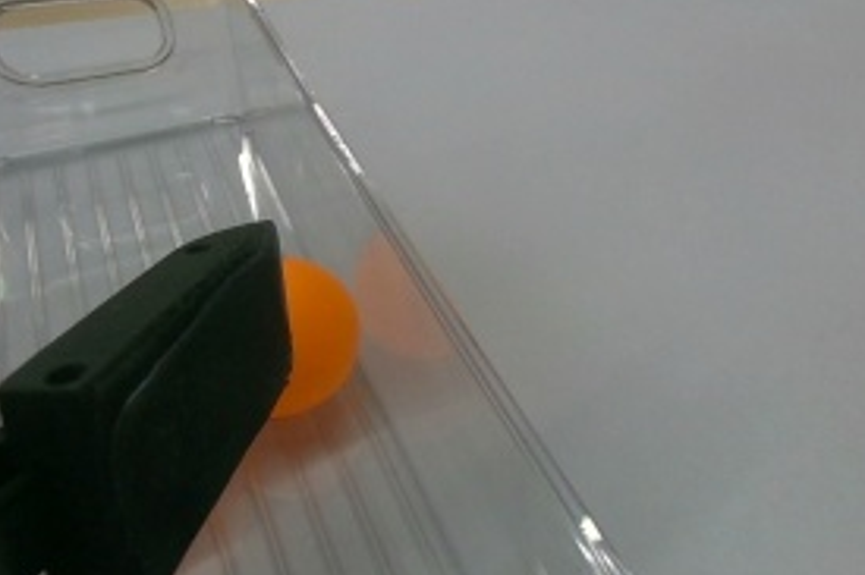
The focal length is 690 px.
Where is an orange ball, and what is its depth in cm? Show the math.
Pixel: (319, 306)
Endpoints: (312, 407), (323, 269)
Apparent size = √((323 − 312)² + (407 − 269)²) = 138 px
True size ≈ 3.5 cm
Distance from the camera = focal length × true size / apparent size = 690 × 3.5 / 138 = 17.5 cm
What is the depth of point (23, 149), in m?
0.251
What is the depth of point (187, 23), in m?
0.251
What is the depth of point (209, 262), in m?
0.078
